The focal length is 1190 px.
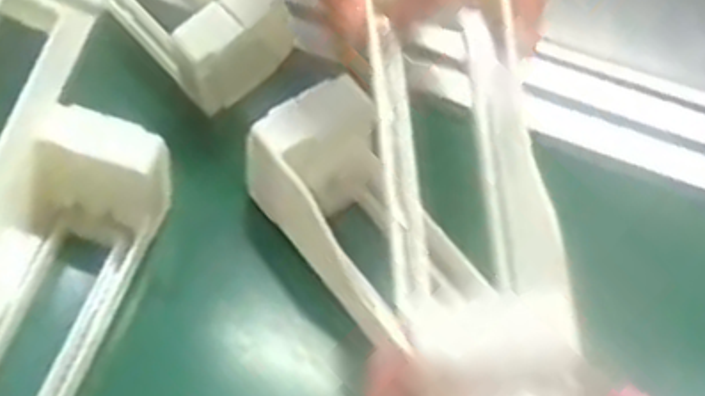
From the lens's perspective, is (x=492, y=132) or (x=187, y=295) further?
(x=187, y=295)

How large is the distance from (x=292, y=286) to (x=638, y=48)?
0.689 feet

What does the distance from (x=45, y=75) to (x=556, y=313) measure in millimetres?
249

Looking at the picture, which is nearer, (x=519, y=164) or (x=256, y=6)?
(x=519, y=164)

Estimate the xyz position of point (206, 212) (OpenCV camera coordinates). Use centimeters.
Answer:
(-6.3, 0.6, 51.5)

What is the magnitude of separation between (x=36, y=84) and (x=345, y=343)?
0.557 ft

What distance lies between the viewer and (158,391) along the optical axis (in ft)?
1.594

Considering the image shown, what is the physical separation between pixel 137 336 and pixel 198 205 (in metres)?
0.063

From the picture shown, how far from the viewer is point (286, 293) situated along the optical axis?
0.507 m

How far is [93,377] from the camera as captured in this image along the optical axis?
0.483 metres

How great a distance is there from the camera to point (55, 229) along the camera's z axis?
19.62 inches

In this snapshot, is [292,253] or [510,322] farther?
[292,253]

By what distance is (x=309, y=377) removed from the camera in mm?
492

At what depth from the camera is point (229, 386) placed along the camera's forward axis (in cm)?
49.0

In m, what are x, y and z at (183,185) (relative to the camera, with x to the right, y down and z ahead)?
(-0.074, -0.005, 0.520)

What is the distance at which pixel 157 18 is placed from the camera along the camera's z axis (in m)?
0.570

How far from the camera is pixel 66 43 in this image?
0.509 metres

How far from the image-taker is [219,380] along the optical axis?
490 millimetres

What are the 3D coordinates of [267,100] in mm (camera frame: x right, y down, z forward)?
(-39, -44, 540)

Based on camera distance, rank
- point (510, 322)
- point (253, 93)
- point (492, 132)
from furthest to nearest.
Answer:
1. point (253, 93)
2. point (492, 132)
3. point (510, 322)

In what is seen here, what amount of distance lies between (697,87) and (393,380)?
25.7 cm

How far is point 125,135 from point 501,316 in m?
0.178

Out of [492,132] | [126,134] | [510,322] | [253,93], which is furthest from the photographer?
[253,93]
